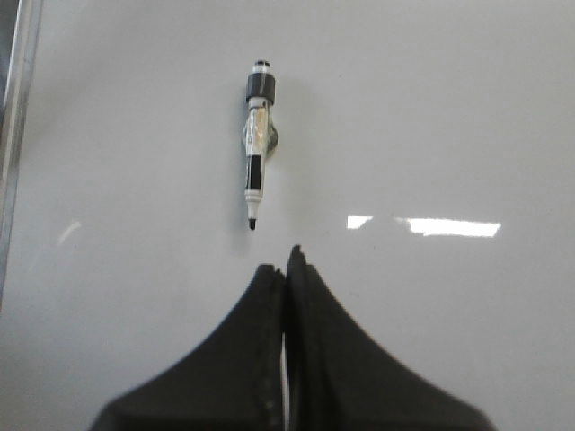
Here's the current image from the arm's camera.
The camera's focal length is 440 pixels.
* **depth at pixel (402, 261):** 35.9 cm.
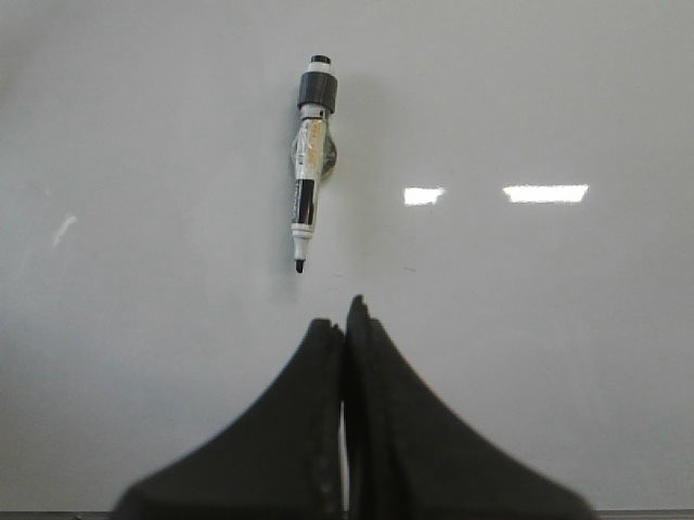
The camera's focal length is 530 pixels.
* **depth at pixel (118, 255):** 36.0 cm.
